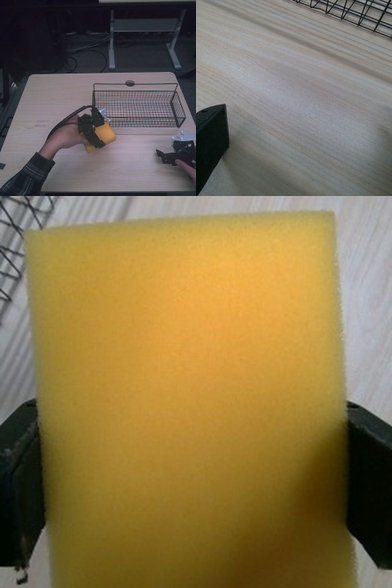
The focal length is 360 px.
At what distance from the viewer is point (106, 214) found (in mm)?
186

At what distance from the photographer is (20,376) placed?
0.17 metres

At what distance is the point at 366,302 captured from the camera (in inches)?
8.26

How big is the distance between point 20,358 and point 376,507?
0.17 metres

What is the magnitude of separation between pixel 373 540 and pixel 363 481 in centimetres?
1.2

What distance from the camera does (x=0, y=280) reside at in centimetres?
17.3

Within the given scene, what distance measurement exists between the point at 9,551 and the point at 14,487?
0.01 metres

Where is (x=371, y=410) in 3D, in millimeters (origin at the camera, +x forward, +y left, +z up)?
(208, -96, -10)

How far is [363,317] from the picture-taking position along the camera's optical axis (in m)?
0.21

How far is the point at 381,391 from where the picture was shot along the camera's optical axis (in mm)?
210

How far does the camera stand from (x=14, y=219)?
177mm

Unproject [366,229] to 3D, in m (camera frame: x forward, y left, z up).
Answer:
(0.212, -0.096, 0.092)

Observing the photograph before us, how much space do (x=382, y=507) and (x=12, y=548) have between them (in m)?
0.07

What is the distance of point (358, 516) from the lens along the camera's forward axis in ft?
0.27

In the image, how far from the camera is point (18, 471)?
0.07 meters

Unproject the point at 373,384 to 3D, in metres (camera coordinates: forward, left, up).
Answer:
(0.209, -0.098, 0.004)
